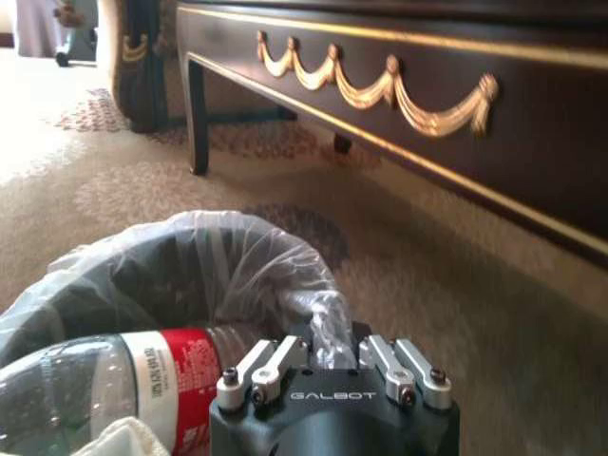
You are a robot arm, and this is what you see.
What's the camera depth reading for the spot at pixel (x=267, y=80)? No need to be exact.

Approximately 58cm

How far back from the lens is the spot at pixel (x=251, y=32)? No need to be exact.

Approximately 60cm

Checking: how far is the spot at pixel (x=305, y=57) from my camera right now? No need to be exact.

Approximately 48cm

